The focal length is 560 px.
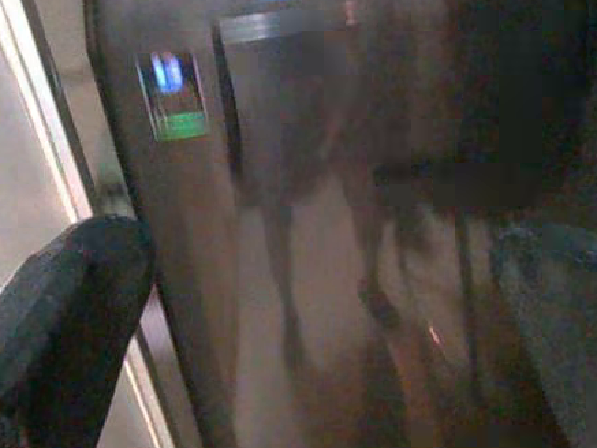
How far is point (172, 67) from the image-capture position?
41.1cm

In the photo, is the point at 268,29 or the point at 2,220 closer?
the point at 2,220

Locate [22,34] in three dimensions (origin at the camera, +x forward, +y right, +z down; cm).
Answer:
(35.4, -18.4, -12.6)

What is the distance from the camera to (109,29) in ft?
1.293

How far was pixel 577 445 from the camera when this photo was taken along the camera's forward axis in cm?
8.2

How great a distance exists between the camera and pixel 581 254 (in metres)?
0.079

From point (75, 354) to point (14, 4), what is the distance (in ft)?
1.170

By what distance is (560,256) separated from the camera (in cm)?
8.2

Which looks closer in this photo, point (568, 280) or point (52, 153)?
point (568, 280)

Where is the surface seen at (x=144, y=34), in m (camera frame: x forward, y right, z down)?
(0.397, -0.115, -0.139)

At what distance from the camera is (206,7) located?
39.4 cm

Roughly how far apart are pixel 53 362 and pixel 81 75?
386mm

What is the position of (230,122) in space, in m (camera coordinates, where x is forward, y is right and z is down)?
(0.437, -0.055, -0.081)

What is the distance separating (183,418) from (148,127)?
12.66 inches

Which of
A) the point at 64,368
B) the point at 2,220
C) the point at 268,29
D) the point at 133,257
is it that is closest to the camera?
the point at 64,368

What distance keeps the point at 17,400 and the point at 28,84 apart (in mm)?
351

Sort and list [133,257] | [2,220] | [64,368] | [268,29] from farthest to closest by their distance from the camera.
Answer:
[268,29]
[2,220]
[133,257]
[64,368]

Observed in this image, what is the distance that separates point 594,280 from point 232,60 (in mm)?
375

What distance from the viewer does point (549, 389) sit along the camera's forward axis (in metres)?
0.090

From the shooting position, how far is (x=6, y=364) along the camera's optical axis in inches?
2.41

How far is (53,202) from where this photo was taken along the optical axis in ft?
1.241

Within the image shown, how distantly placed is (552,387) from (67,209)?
0.369m

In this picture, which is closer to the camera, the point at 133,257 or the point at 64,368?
the point at 64,368
